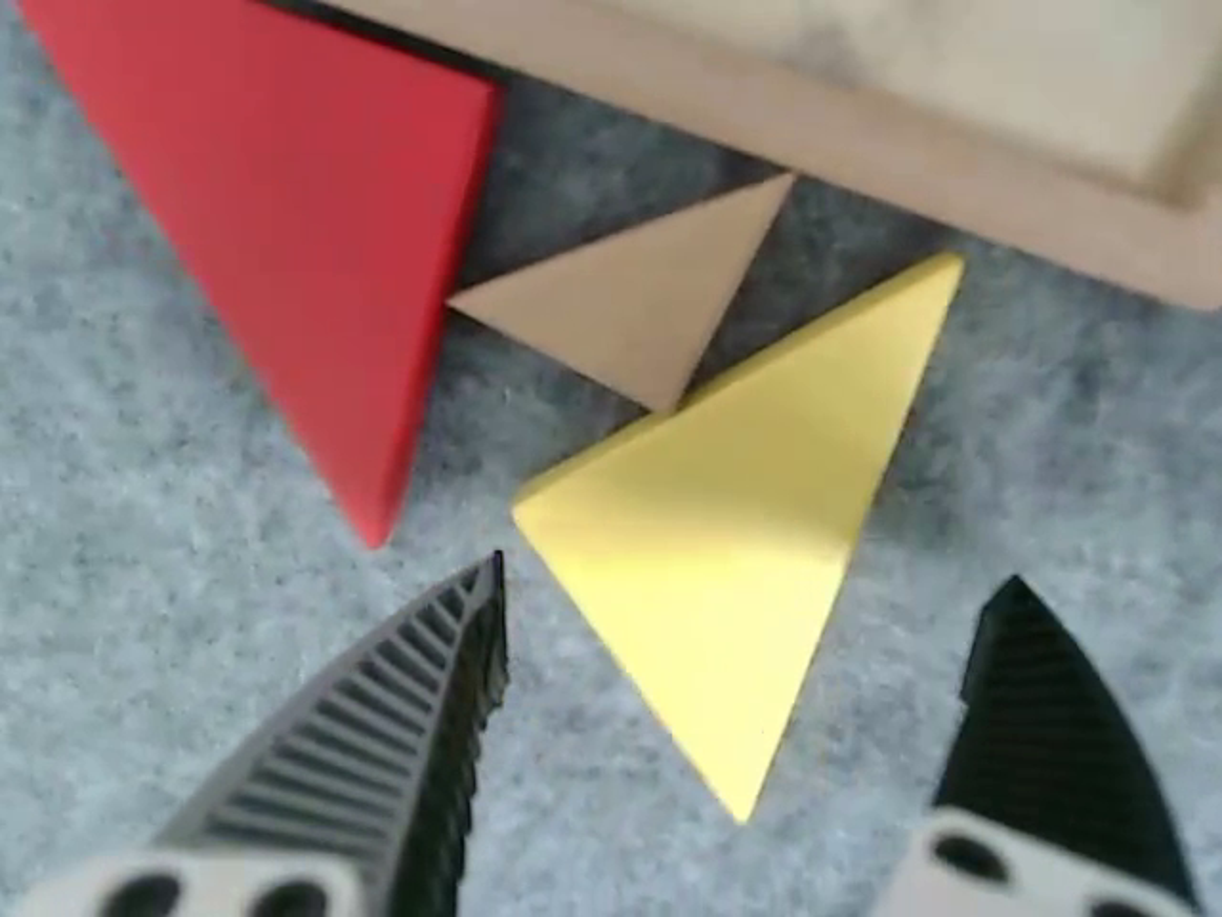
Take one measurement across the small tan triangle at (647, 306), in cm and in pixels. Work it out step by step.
True size: about 2.5 cm
Edges: (619, 231), (681, 395)
Size in pixels = sqrt((681 - 619)^2 + (395 - 231)^2) = 175 px
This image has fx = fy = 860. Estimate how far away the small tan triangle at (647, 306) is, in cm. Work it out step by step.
Distance = focal length * true size / size in pixels = 860 * 2.5 / 175 = 12.3 cm
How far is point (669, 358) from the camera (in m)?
0.123
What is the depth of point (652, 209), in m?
0.122
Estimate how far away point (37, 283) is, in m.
0.143
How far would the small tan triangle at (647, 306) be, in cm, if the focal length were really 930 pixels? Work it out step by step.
Distance = focal length * true size / size in pixels = 930 * 2.5 / 175 = 13.3 cm
